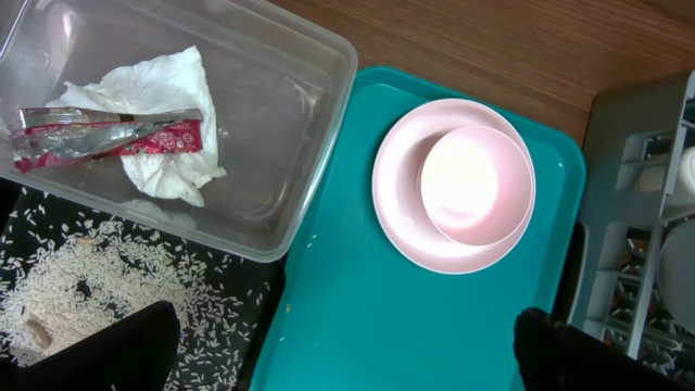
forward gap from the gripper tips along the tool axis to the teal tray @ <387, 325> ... 21 centimetres
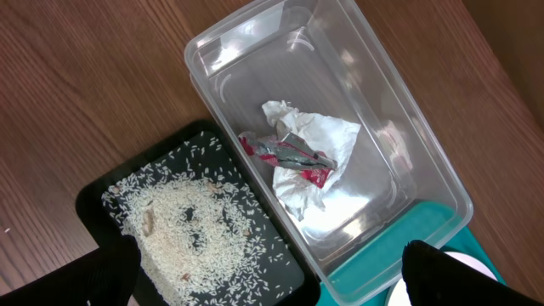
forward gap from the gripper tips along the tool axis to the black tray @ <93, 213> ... 20 centimetres
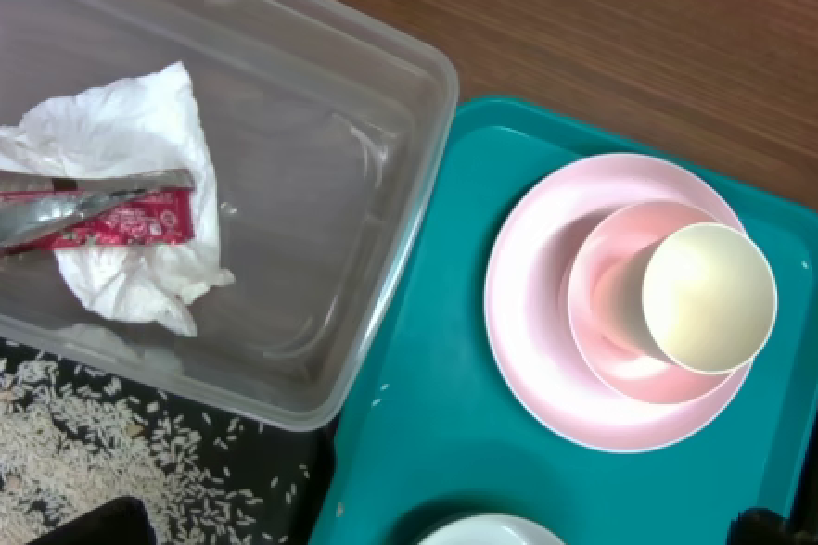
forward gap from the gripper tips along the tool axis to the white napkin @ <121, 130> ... 26 centimetres
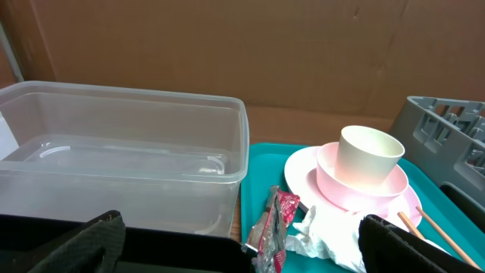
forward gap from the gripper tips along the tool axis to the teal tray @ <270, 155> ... 30 centimetres
